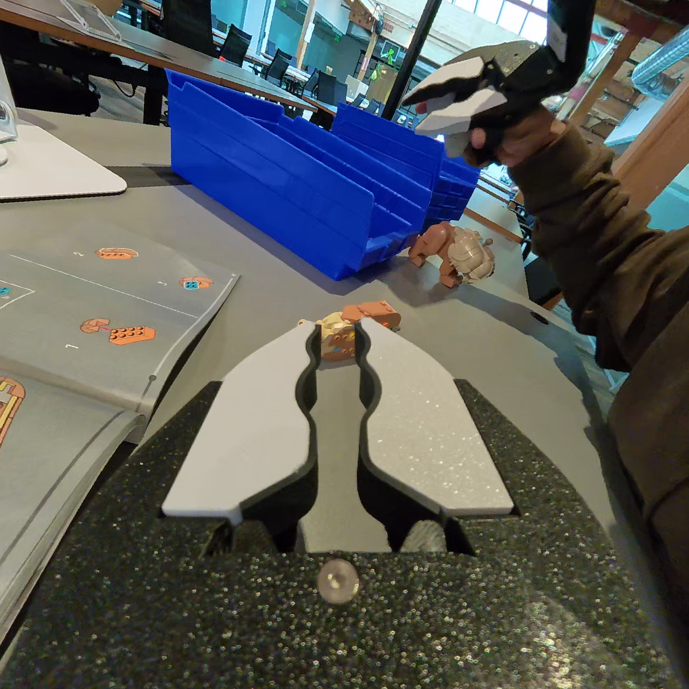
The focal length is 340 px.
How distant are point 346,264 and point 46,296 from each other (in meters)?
0.253

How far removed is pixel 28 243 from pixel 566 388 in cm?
53.6

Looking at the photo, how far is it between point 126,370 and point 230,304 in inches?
4.64

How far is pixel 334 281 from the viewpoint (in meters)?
0.383

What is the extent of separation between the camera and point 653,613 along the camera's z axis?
213mm

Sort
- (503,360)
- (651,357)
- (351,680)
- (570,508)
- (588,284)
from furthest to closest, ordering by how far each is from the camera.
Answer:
(588,284) > (503,360) > (651,357) > (570,508) > (351,680)

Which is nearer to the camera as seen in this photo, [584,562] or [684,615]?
[584,562]

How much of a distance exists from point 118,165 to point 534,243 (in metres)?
0.536

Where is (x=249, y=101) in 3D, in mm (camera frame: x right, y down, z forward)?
(-133, -339, 478)

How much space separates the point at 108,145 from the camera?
1.367ft

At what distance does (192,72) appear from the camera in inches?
68.07

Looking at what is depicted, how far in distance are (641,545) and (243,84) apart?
8.600 feet

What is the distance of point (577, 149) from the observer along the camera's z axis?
1.318 feet

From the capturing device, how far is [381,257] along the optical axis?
0.415 m

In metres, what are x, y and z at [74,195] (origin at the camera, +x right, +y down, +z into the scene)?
(-0.242, -0.133, 0.303)

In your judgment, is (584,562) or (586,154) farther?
(586,154)

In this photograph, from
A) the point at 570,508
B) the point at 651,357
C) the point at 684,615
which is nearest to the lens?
the point at 570,508

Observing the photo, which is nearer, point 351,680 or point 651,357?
point 351,680

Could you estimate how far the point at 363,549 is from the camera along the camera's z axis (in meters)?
0.170

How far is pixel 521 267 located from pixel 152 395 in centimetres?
137.3

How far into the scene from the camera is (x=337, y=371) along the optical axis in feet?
0.875

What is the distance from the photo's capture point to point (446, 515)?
0.205ft

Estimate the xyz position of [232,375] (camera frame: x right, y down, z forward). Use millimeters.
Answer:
(-32, 9, 97)
